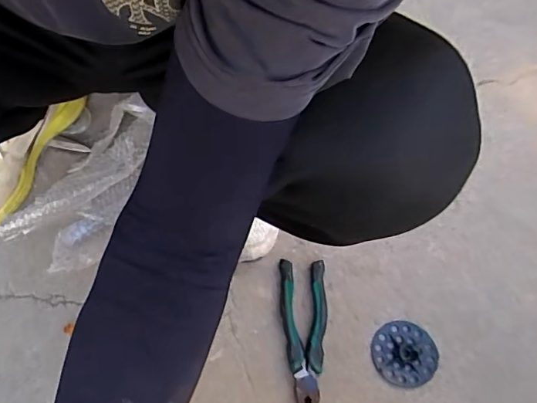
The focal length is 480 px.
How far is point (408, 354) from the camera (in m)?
0.583
